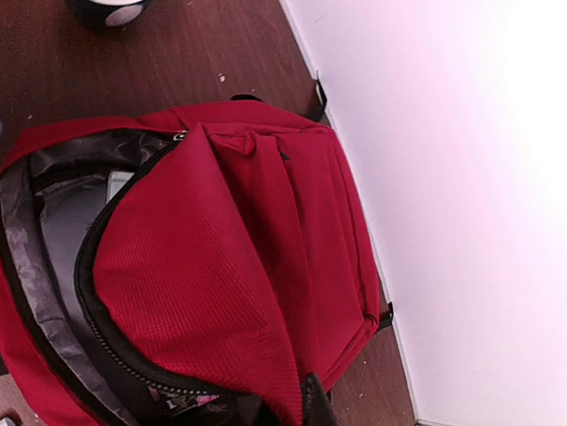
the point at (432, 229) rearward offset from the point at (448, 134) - 63 mm
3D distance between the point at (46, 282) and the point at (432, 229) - 503 mm
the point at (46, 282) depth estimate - 207 mm
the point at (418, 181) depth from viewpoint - 459 mm
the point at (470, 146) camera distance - 386 mm
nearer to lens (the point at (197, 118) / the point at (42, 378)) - the point at (42, 378)
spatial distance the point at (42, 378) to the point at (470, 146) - 542 mm
